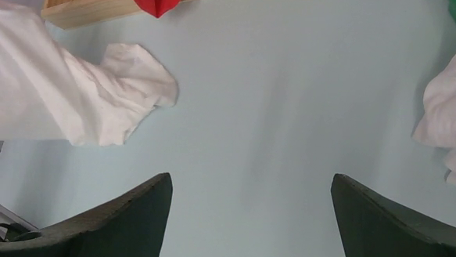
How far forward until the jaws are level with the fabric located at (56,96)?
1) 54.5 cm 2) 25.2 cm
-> 2
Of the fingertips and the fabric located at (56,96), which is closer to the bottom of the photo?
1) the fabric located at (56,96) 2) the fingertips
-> 2
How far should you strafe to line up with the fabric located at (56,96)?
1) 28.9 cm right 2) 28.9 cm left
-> 2
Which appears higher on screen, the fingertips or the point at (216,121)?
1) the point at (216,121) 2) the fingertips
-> 1
